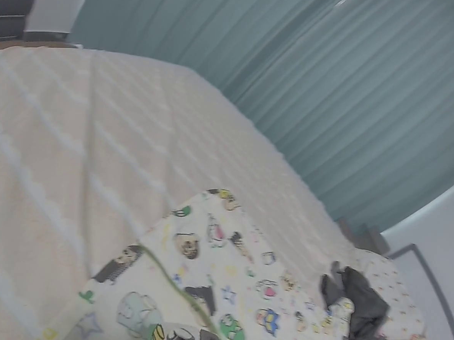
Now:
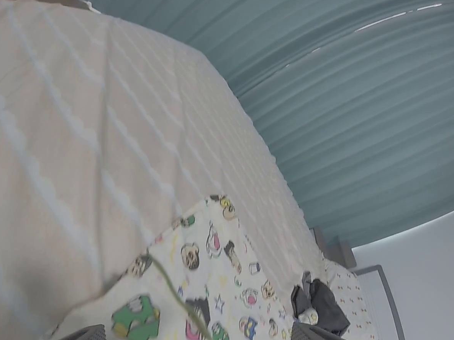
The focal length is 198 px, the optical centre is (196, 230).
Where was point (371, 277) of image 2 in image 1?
[407, 258]
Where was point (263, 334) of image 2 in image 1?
[288, 328]
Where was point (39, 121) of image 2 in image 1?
[31, 139]
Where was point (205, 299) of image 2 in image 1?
[209, 288]
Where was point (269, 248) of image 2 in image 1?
[285, 239]
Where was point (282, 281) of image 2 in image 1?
[306, 272]
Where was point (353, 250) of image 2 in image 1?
[383, 234]
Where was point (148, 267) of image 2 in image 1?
[139, 257]
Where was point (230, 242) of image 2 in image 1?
[236, 233]
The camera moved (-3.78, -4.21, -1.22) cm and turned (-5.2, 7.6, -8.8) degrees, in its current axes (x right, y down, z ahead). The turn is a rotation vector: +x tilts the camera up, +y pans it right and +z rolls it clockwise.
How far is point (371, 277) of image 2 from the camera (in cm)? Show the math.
Match in image 1: (407, 258)
Lens distortion: too large to triangulate
Depth ≈ 130.0 cm
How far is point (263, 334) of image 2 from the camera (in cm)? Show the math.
Match in image 1: (288, 328)
Lens distortion: too large to triangulate
Depth ≈ 34.8 cm
